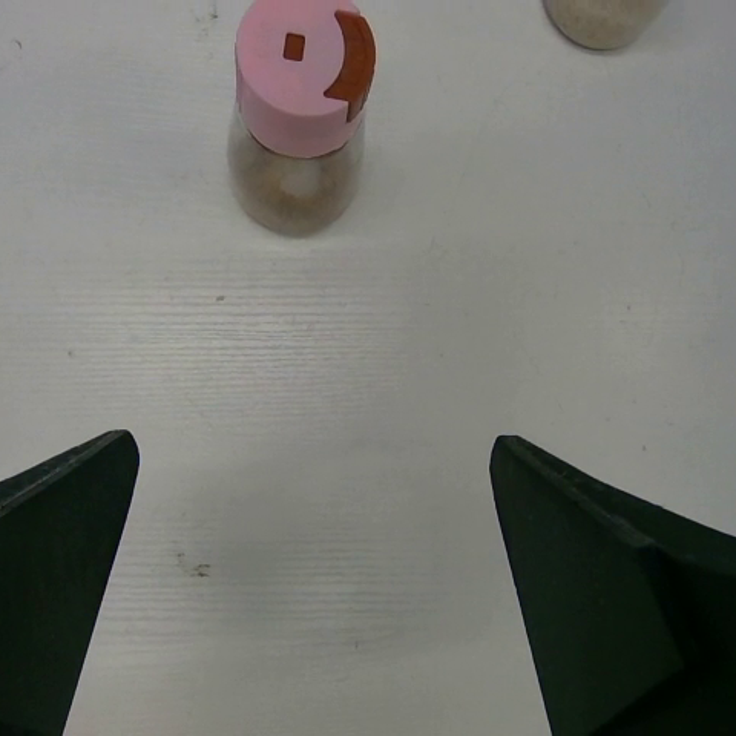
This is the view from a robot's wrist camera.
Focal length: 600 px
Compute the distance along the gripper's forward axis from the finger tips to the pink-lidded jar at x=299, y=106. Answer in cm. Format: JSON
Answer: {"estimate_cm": 10.7}
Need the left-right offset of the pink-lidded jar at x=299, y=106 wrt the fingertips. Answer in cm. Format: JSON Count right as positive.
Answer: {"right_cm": -0.6}
